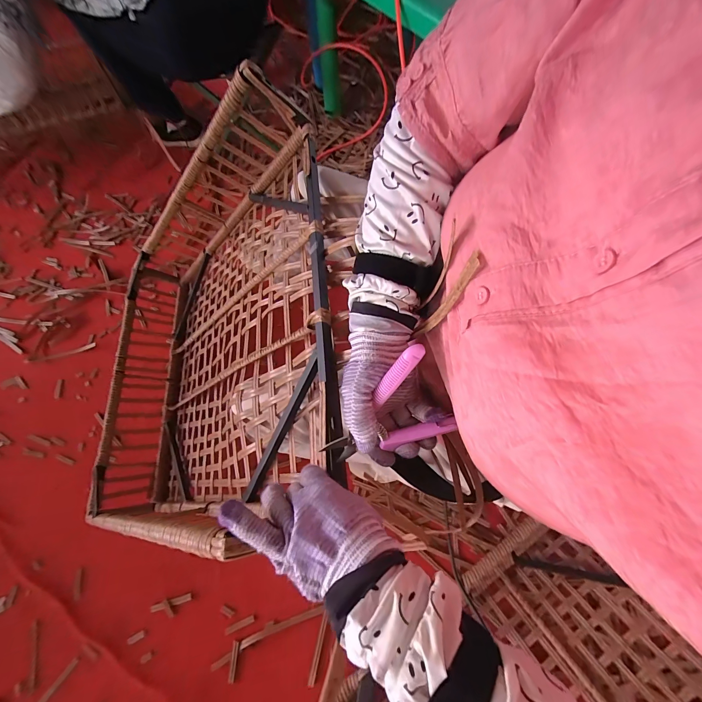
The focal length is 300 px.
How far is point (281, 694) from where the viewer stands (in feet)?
1.907

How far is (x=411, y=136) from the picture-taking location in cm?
22.8

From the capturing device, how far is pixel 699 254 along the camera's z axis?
3.78 inches

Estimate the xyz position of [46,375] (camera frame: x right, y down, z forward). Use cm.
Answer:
(-84.2, 6.7, 81.7)

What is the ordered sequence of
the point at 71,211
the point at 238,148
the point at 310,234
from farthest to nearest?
the point at 71,211, the point at 238,148, the point at 310,234

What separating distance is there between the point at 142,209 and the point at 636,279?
135.9 cm

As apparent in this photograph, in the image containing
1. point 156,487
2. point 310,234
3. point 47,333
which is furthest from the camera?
point 47,333

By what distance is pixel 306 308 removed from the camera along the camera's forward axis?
45.4cm

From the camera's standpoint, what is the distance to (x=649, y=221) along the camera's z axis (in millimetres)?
110

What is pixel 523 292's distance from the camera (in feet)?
0.520

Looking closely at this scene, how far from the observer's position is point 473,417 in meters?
0.203

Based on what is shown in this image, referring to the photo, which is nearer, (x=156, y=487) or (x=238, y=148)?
(x=238, y=148)

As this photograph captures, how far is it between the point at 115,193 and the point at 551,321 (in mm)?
1360

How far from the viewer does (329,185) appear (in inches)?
19.32

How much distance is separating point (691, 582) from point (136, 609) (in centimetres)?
90.6

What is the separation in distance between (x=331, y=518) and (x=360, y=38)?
1676 millimetres

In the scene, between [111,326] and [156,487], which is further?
[111,326]

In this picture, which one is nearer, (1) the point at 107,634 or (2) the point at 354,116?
(1) the point at 107,634

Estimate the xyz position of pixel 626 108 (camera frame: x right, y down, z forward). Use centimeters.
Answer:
(10.4, -9.2, 11.2)

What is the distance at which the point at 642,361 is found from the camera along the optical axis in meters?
0.124

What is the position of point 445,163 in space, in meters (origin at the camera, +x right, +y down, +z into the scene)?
(0.078, -0.154, 0.242)

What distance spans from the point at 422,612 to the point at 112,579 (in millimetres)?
812

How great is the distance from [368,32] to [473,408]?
1.628m
